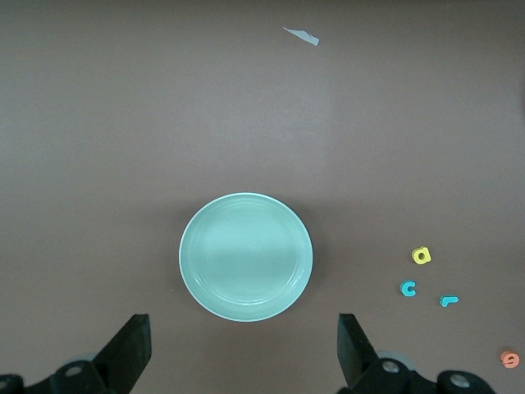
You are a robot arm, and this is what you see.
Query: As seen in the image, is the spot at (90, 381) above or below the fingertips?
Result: below
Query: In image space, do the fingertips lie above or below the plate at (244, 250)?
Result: below
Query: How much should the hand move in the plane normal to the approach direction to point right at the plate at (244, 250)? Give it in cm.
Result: 2.1 cm to the left, then 4.4 cm down
